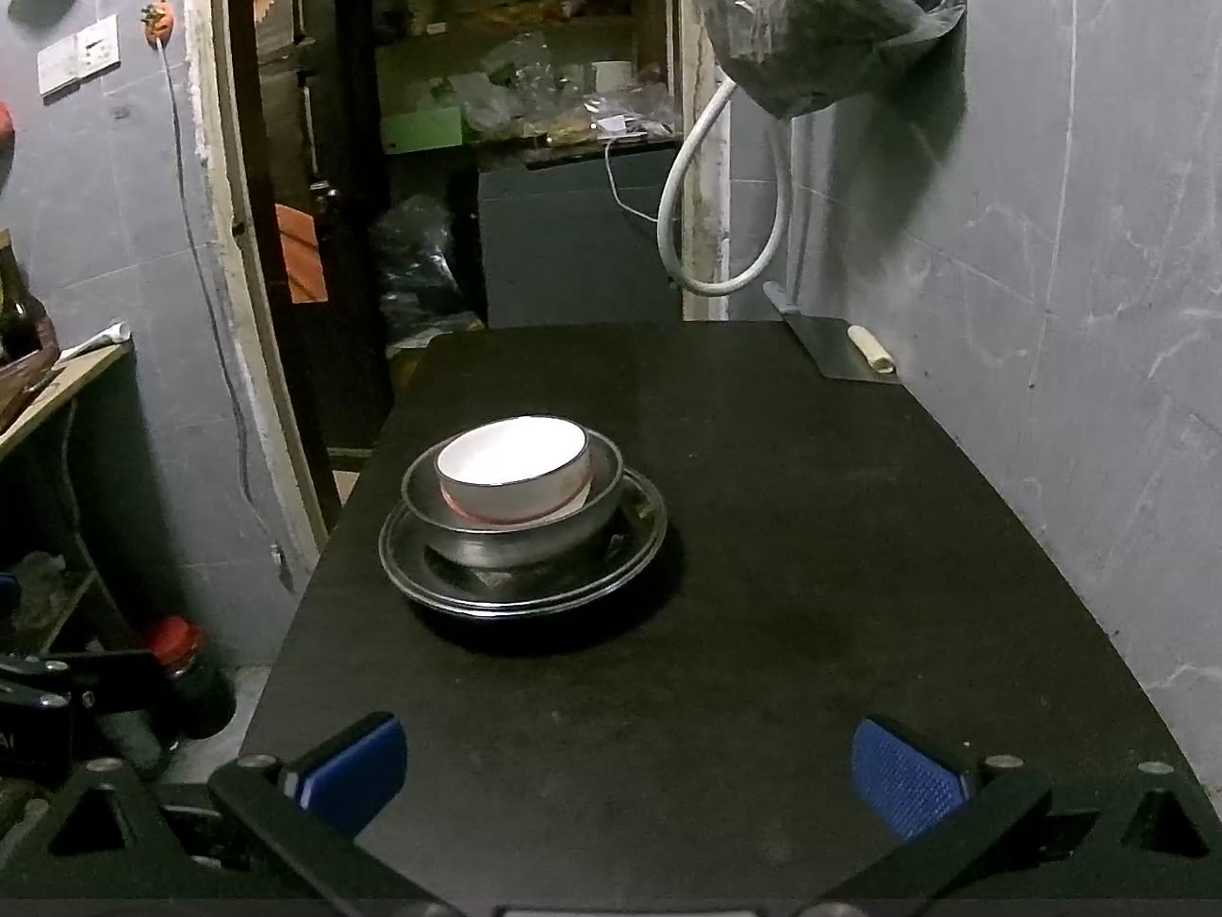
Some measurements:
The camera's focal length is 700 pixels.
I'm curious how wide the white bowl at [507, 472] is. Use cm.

Width-wise, the white bowl at [507, 472] comes in at 8.2 centimetres.

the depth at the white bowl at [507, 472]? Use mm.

In camera coordinates, the white bowl at [507, 472] has a depth of 364 millimetres.

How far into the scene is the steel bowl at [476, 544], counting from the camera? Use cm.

The distance between the lens and the steel bowl at [476, 544] is 35.6 centimetres.

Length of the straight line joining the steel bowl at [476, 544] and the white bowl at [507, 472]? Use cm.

The 3D distance between the steel bowl at [476, 544] and the white bowl at [507, 472] comes to 4.2 centimetres.

